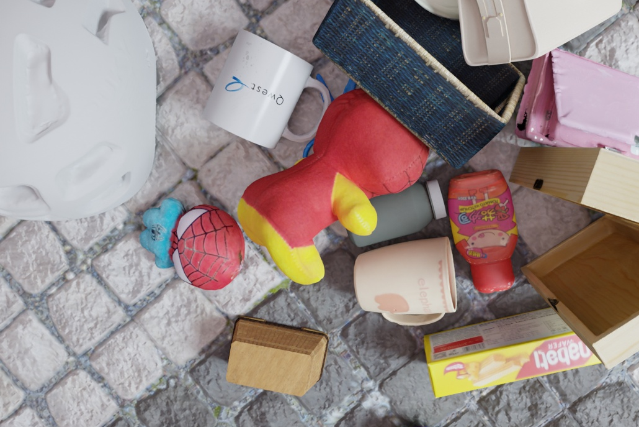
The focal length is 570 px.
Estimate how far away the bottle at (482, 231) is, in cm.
63.8
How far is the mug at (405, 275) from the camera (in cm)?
63.7
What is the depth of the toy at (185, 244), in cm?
63.5
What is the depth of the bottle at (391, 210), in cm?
62.9
